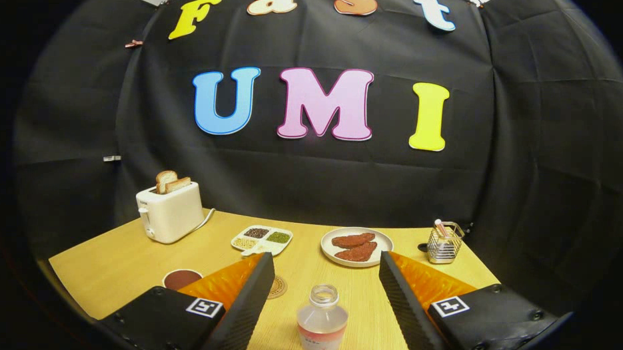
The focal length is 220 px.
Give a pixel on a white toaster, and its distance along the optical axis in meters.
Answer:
(169, 211), 0.504 meters

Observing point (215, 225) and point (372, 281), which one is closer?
point (372, 281)

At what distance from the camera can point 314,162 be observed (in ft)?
2.54

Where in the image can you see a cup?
[182, 279]

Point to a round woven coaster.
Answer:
(276, 287)

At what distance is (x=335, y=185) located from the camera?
0.78m

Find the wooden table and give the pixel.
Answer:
[119,263]

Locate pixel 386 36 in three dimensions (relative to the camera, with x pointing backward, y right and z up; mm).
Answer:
(-656, 284, 630)

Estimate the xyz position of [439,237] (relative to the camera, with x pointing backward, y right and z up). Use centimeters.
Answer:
(-43.5, 29.8, -17.7)

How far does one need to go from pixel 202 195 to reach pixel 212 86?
0.52m

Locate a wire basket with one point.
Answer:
(444, 243)

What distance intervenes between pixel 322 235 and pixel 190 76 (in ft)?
2.98

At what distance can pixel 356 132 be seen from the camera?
2.419 ft

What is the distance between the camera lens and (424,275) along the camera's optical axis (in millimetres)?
99

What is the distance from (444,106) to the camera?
0.69 meters

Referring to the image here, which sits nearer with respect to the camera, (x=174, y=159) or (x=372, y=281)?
(x=372, y=281)

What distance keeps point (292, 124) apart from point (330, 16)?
0.55 metres

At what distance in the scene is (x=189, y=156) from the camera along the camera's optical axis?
82.1 centimetres

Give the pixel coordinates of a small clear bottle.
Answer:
(322, 320)

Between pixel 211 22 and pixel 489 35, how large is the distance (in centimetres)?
136.8

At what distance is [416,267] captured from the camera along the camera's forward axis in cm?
10.9

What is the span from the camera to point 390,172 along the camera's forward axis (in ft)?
2.47

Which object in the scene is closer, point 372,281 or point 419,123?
point 372,281
